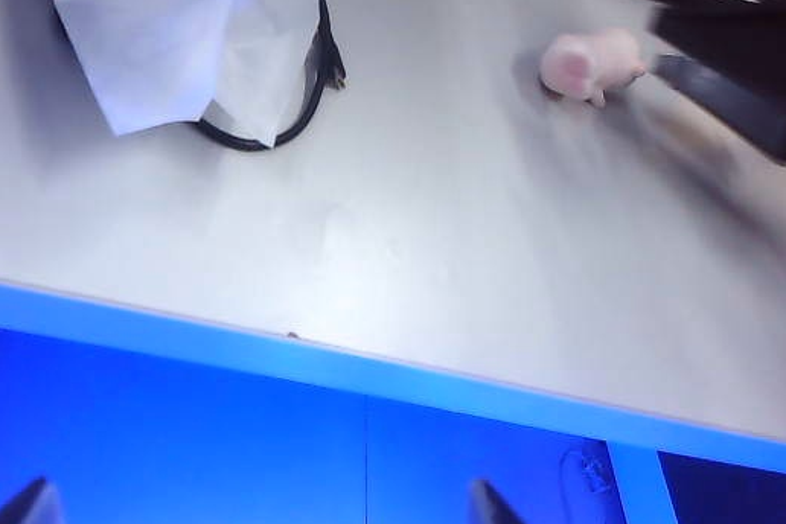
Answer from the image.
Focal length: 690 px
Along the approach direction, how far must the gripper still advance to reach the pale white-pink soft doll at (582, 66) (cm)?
27.9
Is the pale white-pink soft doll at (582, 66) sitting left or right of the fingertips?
right
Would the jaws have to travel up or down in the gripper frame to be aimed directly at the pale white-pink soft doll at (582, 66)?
down
